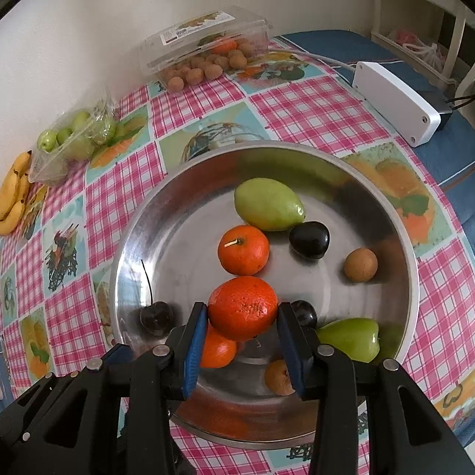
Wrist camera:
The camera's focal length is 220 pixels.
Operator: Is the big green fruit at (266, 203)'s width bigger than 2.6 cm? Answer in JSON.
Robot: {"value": true}
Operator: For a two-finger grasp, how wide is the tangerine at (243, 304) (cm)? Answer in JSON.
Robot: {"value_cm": 3.7}
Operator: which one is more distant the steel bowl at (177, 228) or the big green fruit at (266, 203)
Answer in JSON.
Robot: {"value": "steel bowl"}
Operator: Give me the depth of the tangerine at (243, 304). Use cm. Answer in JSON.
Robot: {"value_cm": 10.8}
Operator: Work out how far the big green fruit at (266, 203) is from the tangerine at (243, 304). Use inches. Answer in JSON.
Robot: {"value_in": 2.9}
